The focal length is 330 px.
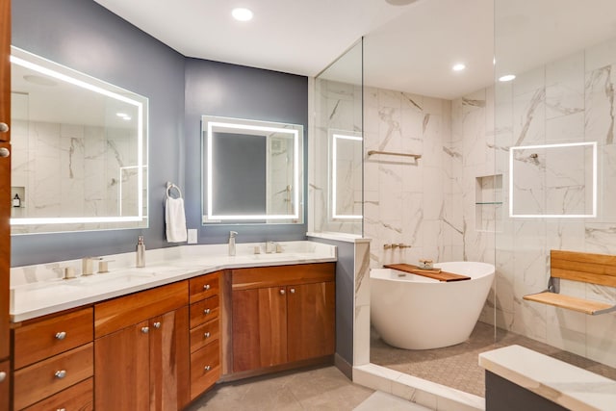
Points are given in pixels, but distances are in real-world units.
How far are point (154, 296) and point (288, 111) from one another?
80.9 inches

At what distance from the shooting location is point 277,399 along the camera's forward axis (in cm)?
224

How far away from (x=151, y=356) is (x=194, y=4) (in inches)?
84.0

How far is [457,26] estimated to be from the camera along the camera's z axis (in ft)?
8.05

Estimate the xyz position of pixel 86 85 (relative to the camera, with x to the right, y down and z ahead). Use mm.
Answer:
(-1384, -751, 2059)

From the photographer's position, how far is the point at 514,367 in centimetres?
97

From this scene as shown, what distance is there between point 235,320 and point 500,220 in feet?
6.36

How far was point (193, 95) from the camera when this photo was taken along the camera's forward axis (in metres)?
2.84

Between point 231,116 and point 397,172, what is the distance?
1.98 m

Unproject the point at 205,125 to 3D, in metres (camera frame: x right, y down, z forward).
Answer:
(-0.89, -0.69, 2.86)

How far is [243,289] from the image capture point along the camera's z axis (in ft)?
7.98

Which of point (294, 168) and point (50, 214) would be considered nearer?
point (50, 214)

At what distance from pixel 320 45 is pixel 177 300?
7.06 ft

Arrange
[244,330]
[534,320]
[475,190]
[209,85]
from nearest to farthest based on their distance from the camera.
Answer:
[534,320] < [244,330] < [209,85] < [475,190]

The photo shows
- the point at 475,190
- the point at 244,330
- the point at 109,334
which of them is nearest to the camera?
the point at 109,334

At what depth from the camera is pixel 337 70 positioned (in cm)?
296

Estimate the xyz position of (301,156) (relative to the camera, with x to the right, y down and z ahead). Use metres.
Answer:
(-0.06, -0.47, 3.18)

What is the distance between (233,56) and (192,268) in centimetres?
180

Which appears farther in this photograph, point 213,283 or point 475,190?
point 475,190

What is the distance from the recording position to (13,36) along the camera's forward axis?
5.49 ft

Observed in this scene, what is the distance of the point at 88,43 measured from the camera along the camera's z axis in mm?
2059

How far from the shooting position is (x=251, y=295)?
245cm

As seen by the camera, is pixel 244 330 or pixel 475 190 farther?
pixel 475 190
